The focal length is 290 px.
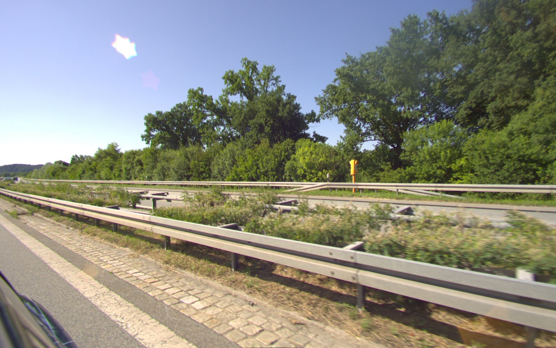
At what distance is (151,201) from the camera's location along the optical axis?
26.5ft

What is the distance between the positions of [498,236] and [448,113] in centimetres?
2813

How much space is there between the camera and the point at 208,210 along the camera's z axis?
1001cm

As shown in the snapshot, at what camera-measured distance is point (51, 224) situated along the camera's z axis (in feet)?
31.6

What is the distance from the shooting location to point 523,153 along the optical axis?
44.0 feet

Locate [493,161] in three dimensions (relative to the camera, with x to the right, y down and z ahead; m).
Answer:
(10.87, -0.54, 14.29)

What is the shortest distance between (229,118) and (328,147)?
82.2 ft

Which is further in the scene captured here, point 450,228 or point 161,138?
point 161,138

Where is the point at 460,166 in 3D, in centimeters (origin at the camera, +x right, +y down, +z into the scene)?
(1006, -31, 1561)

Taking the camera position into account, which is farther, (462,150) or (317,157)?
(317,157)

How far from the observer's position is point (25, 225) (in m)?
9.51

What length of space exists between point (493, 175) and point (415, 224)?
1421 cm

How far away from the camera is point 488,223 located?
287 cm

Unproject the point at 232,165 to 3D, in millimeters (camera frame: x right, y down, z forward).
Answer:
(-4099, -727, 28468)

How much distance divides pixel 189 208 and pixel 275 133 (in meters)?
32.0

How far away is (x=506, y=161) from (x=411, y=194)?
14.3 ft

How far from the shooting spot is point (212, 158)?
102ft

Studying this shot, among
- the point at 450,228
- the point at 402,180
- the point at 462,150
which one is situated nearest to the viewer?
the point at 450,228

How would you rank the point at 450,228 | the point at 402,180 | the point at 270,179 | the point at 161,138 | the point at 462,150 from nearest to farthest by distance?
the point at 450,228 → the point at 462,150 → the point at 402,180 → the point at 270,179 → the point at 161,138

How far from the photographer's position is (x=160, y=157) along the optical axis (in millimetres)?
39915

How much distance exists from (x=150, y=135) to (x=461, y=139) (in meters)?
68.5

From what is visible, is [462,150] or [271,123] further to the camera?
[271,123]

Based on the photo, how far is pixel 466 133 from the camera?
16.4m
